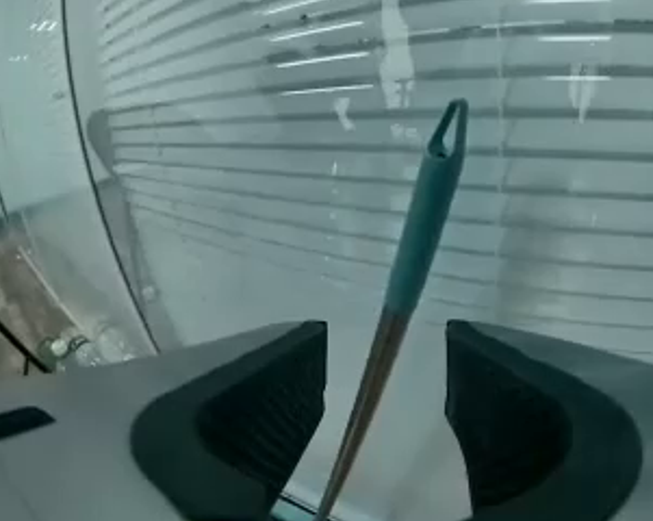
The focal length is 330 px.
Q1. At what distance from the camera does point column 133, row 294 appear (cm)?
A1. roughly 58.5 cm

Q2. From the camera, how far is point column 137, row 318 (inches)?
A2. roughly 24.1 in

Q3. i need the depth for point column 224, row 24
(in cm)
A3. roughly 23.6 cm

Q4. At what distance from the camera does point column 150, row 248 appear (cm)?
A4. roughly 51.6 cm

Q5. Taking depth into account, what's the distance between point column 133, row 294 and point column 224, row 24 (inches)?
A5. roughly 19.9 in

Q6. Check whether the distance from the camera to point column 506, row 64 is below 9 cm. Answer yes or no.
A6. no

